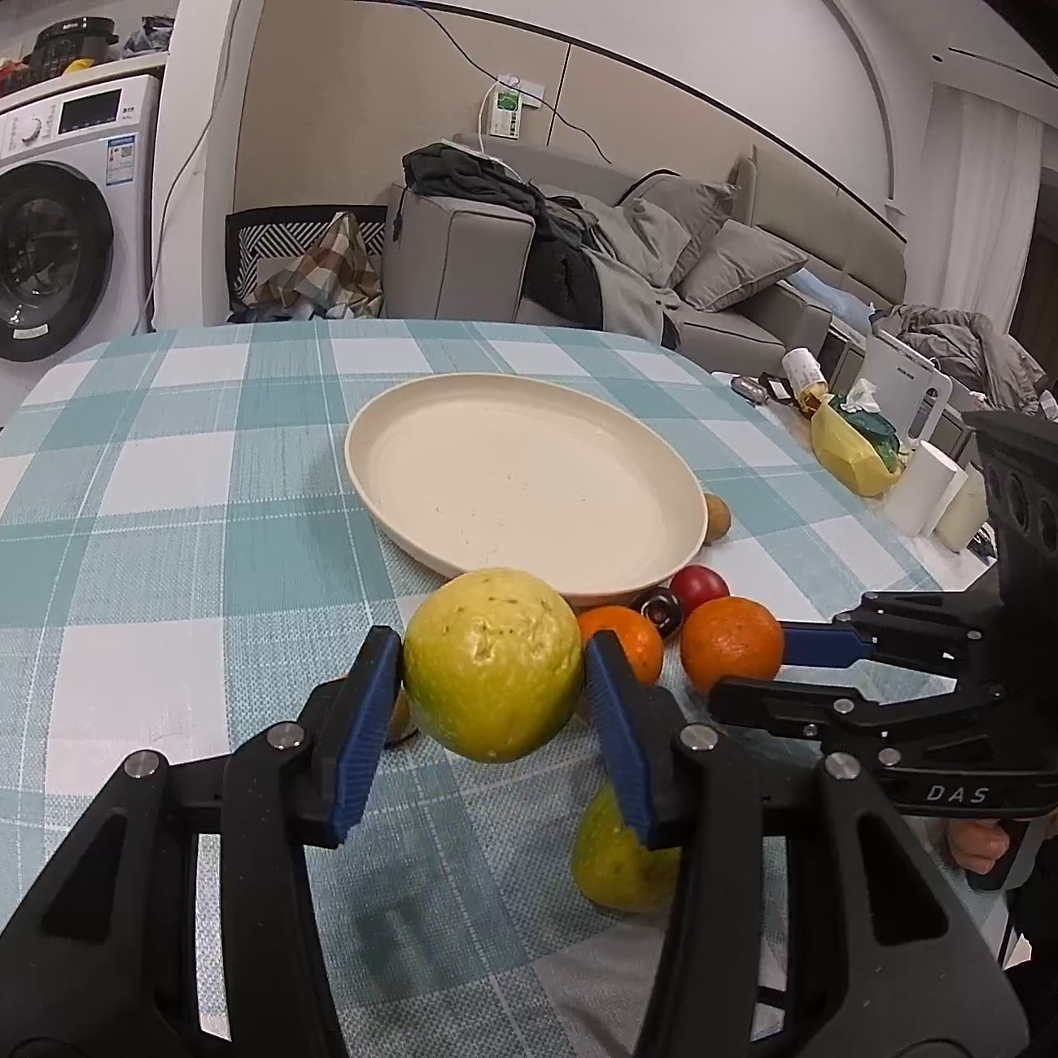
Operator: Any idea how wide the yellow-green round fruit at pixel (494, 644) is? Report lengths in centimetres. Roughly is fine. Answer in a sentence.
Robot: A grasp on the yellow-green round fruit at pixel (494, 644) requires a jaw opening of about 4 cm.
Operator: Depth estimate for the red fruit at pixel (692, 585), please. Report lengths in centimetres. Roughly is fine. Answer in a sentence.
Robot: The camera depth at the red fruit at pixel (692, 585) is 21 cm.
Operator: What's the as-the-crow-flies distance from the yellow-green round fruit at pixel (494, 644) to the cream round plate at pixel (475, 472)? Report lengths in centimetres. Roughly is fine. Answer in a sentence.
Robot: A straight line from the yellow-green round fruit at pixel (494, 644) to the cream round plate at pixel (475, 472) would be 18 cm long.
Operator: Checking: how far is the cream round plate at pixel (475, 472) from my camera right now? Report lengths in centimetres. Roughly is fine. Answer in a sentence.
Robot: Measured from the camera, the cream round plate at pixel (475, 472) is 28 cm away.
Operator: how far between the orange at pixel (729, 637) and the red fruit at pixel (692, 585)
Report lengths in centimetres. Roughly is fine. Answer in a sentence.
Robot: A straight line from the orange at pixel (729, 637) to the red fruit at pixel (692, 585) would be 5 cm long.
